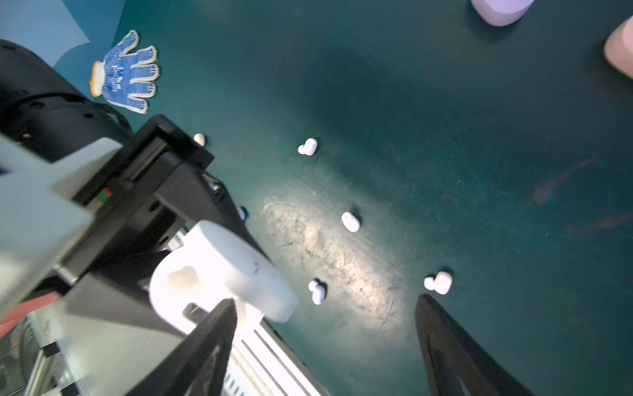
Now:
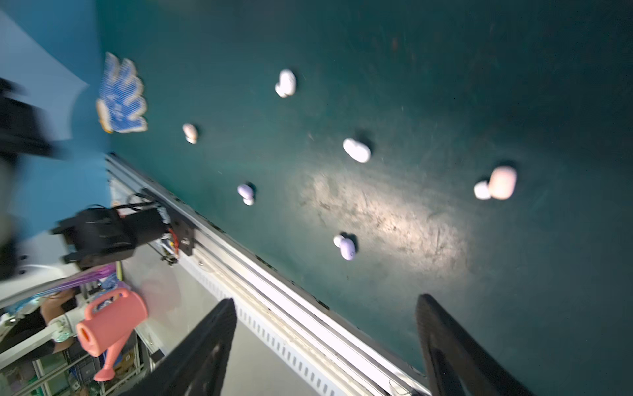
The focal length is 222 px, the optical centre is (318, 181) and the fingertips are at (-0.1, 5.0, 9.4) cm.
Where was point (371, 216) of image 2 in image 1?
[345, 274]
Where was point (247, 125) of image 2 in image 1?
[259, 159]
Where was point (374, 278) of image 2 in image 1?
[332, 325]
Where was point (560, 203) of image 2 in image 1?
[472, 307]
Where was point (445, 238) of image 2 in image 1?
[396, 308]
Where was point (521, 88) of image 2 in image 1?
[466, 225]
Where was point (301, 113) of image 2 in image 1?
[312, 173]
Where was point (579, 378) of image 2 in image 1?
out of view
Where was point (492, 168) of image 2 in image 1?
[439, 270]
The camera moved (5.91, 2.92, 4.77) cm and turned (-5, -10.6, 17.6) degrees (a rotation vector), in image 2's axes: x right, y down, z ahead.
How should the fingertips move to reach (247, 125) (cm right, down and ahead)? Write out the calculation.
Match in image 1: (259, 159)
Lens distortion: small
Without the rotation = (259, 159) rotated by (5, 10.6, -17.6) degrees = (294, 153)
Shift in x = 294 − 247 = 47 px
Pixels from centre = 294 − 318 = -24 px
Depth = (focal length × move right − pixels from centre × move ahead) / shift = (222 × 5.91 − (-24) × 4.77) / 47 = (1312.02 − (-114.48)) / 47 = 1426.5 / 47 = 30.4 cm
Right of the camera ≈ -9.8 cm
Down from the camera ≈ -7.1 cm
Offset = (right, down, depth) − fingertips = (-9.8, -7.1, 30.4) − (-0.1, 5.0, 9.4) = (-9.7, -12.1, 21.0) cm
Between the fingers? no
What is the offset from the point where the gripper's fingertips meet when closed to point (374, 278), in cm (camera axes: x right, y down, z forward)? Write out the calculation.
Match in image 1: (332, 325)
Lens distortion: small, but non-square pixels can throw off triangulation
Depth by eye ≈ 24.1 cm
Right of the camera ≈ 6.1 cm
Down from the camera ≈ 9.9 cm
Offset = (right, down, depth) − fingertips = (6.1, 9.9, 24.1) − (-0.1, 5.0, 9.4) = (6.2, 4.9, 14.7) cm
Between the fingers? no
